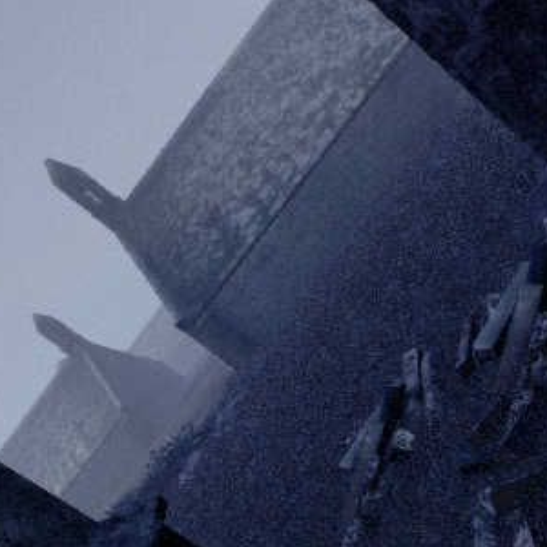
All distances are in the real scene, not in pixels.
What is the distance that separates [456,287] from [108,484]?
132ft

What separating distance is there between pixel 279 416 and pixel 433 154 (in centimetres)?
946

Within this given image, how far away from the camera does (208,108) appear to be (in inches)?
1144

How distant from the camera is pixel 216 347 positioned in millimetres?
23714

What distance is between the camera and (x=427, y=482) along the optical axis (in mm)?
4595

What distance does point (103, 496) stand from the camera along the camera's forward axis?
41294 mm

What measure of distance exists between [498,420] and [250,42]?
91.3ft

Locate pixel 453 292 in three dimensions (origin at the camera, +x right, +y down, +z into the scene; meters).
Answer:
(2.16, 0.26, 6.94)

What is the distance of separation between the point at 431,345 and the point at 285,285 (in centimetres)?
1706

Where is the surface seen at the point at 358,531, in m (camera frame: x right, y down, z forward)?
(0.73, 2.23, 4.75)

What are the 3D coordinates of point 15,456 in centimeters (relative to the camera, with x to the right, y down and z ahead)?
(-2072, 1497, 4629)

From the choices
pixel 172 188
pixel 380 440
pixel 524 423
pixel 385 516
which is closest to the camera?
pixel 524 423

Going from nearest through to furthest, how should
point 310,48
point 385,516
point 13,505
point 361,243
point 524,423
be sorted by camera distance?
point 13,505, point 524,423, point 385,516, point 361,243, point 310,48

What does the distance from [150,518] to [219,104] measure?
27783 mm

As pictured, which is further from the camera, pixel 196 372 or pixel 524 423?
pixel 196 372

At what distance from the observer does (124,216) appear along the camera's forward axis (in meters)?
29.2

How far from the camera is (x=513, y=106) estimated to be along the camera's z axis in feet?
13.8

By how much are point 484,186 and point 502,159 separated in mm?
1495

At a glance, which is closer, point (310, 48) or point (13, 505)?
point (13, 505)

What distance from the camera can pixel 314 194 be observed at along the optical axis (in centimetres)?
2357

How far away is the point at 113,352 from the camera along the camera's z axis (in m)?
48.9

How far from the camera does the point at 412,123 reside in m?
23.3
